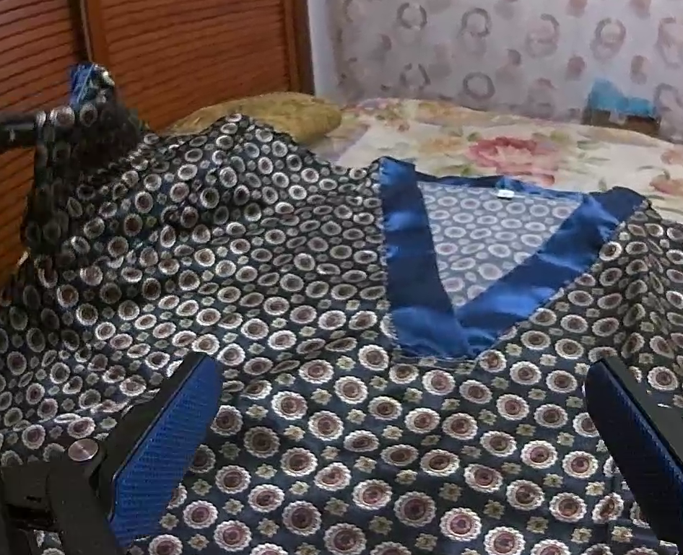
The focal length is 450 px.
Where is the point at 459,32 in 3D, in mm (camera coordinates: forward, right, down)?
(1804, 531, -1146)

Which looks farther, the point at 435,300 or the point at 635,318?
the point at 435,300

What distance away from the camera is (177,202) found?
1.054 ft

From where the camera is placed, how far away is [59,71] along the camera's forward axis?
2.233 feet

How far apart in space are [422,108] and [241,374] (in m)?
1.356

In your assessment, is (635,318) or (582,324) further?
(582,324)

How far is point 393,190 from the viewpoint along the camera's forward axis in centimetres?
38.2

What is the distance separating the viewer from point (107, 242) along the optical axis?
0.932ft

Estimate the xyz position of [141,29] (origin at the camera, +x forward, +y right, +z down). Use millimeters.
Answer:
(786, -457, -513)

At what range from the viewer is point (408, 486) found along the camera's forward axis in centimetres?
17.0

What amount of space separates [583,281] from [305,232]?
21.0 cm

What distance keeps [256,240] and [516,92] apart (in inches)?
76.09

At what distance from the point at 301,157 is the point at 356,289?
0.178m

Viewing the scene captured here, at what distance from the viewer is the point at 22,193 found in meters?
0.685

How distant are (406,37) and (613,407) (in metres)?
2.213

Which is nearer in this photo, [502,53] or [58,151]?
[58,151]

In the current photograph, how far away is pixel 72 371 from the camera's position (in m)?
0.247

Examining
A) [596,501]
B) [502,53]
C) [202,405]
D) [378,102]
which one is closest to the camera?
[202,405]

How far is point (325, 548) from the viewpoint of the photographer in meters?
0.156

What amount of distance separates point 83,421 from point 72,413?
0.014 m

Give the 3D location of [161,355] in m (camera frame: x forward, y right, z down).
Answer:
(0.252, -0.110, 0.049)

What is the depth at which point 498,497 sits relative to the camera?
0.524 ft

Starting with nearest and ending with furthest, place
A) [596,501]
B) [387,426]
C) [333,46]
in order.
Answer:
[596,501]
[387,426]
[333,46]
